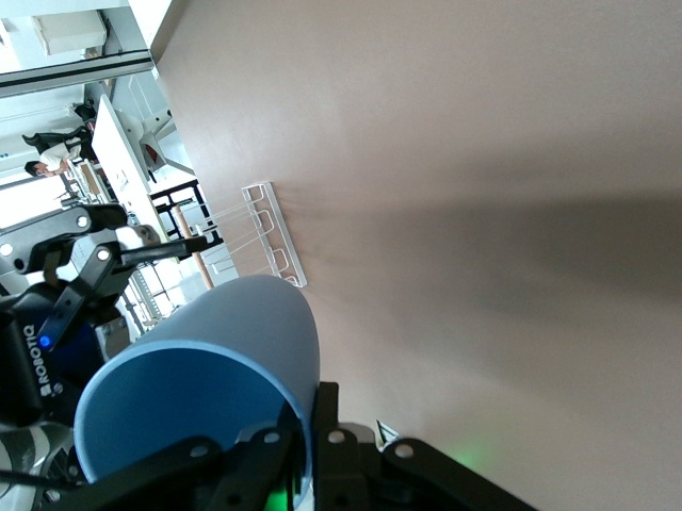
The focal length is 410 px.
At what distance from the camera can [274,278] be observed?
0.601ft

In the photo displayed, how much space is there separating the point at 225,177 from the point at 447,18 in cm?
73.1

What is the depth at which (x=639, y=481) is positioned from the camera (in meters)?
0.401

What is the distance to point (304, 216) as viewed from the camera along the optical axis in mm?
740

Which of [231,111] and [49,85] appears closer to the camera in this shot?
[231,111]

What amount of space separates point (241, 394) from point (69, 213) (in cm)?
17.1

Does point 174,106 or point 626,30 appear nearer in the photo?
point 626,30

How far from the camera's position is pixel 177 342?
0.116m

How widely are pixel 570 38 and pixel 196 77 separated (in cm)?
77.9

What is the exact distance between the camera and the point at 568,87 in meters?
0.304

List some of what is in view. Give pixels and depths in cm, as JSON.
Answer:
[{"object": "cup", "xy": [201, 394], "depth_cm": 18.5}]

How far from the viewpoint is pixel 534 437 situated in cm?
49.7

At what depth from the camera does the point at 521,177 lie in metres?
0.366

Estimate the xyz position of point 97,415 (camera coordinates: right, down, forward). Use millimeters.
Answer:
(-82, 53, 135)

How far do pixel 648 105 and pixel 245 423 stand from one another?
31.3 centimetres

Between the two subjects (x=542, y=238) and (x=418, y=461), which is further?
(x=542, y=238)

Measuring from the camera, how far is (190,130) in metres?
1.048

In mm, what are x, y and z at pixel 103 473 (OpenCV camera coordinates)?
(-78, 71, 133)
